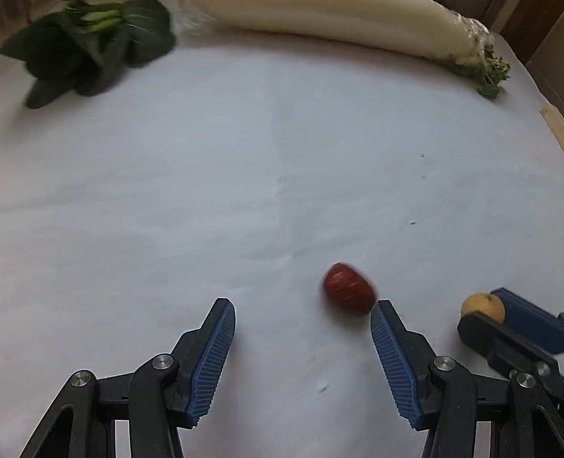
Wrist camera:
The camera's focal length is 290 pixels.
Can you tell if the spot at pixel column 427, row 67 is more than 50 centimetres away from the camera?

no

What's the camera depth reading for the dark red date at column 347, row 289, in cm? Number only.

12.5

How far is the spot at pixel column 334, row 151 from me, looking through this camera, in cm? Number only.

17.5

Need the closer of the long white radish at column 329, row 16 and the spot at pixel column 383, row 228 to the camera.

spot at pixel column 383, row 228

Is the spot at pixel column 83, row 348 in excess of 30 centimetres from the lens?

no

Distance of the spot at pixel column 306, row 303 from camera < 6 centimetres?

no

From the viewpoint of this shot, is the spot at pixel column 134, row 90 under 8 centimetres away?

no

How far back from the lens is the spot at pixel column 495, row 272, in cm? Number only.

15.2

